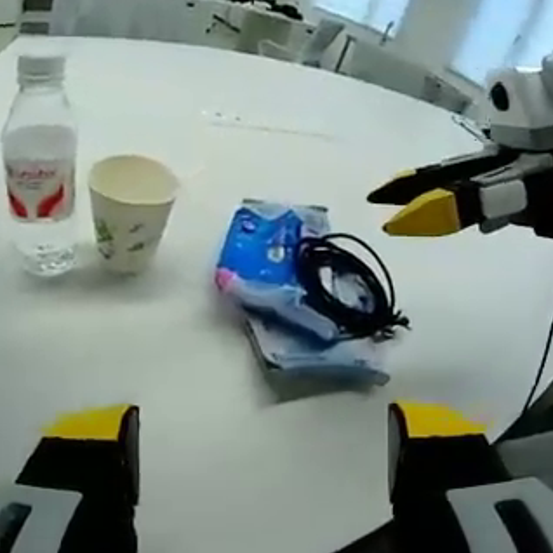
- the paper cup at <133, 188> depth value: 27.2 cm
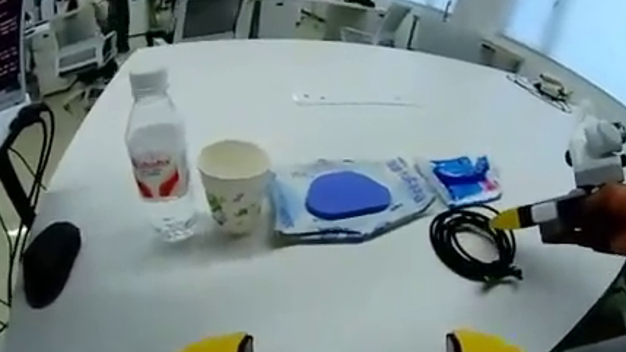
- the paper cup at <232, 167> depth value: 28.2 cm
